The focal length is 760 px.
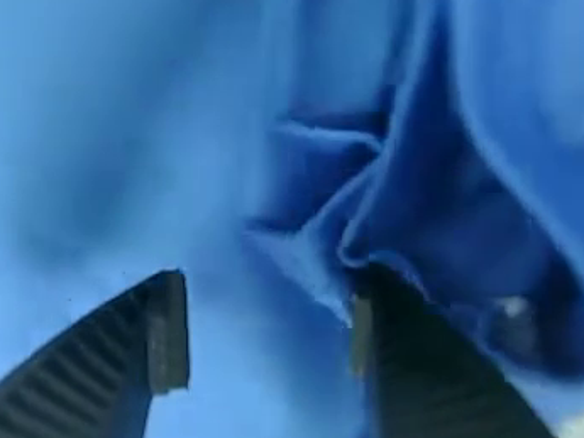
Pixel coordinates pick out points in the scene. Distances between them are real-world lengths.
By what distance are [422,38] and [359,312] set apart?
4.2 centimetres

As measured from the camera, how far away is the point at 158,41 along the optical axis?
11.3 centimetres

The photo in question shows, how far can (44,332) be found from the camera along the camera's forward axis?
0.13m

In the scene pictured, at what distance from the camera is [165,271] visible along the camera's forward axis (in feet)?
0.41

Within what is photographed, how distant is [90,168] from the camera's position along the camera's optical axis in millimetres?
122

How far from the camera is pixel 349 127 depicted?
4.53 inches

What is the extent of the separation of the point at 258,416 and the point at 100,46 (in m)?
0.07

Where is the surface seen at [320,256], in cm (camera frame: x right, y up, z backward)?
(0.4, -0.6, -12.2)

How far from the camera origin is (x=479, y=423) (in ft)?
0.31

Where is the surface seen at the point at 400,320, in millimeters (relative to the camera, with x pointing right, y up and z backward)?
(16, -15, -115)

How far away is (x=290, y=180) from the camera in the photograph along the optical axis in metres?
0.12

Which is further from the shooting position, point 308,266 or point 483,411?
point 308,266

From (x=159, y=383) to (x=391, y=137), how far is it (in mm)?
52

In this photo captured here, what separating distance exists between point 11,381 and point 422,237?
0.07 metres

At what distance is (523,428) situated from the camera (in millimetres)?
95

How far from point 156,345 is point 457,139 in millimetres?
55

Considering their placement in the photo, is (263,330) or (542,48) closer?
(542,48)

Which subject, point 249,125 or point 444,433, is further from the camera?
point 249,125

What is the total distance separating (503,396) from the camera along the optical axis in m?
0.10

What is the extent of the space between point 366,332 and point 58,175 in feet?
0.18

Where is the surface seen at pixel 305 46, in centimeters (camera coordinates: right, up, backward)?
(0.2, 2.5, -11.0)
